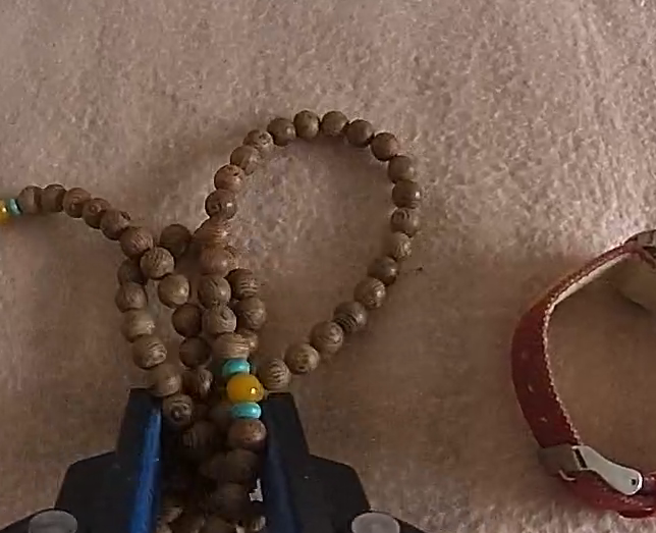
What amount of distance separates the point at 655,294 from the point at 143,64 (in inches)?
5.42

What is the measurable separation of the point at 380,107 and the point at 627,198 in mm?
68

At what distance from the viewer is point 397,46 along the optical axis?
0.523ft

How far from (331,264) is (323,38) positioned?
64 millimetres

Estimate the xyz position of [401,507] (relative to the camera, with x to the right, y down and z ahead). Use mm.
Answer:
(16, 48, 119)

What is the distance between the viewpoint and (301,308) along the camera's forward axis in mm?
132

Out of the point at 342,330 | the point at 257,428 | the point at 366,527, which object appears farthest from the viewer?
the point at 342,330

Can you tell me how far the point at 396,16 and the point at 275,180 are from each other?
6.2 centimetres

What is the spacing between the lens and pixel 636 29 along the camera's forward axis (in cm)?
16.9

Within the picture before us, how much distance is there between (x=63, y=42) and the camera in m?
0.155

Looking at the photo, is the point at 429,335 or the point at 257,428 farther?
the point at 429,335

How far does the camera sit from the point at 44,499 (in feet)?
0.371

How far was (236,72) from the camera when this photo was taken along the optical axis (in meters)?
0.153

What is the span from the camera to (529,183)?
0.480ft

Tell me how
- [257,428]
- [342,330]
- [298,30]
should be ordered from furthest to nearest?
[298,30], [342,330], [257,428]

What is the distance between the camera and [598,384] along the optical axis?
13.0cm

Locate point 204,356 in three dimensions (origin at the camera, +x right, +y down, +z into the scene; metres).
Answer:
(-0.025, 0.018, 0.124)

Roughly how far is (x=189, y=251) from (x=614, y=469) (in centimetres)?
9.8

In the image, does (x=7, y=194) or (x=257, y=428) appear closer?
(x=257, y=428)

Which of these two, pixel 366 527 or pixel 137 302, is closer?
pixel 366 527

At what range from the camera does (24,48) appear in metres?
0.153

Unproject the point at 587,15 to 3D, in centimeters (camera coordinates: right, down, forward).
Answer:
(8.2, -7.4, 17.0)

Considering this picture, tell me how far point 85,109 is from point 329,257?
7.3 cm
